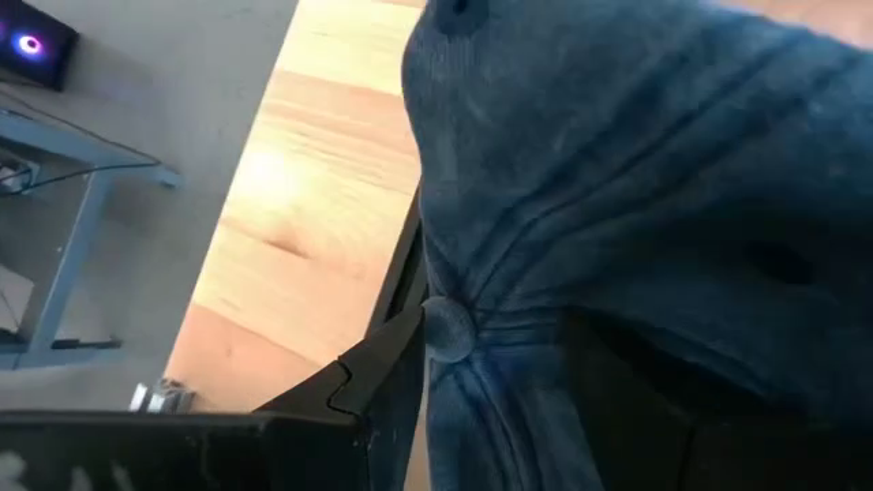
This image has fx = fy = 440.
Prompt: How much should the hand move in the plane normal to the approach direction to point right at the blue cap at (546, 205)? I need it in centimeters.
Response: 1.5 cm right and 3.0 cm up.

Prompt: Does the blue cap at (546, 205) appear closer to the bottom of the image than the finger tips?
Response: No.

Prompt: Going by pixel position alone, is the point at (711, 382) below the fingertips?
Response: Yes.

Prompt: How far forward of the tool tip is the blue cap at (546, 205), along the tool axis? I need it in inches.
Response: 0.2 in.

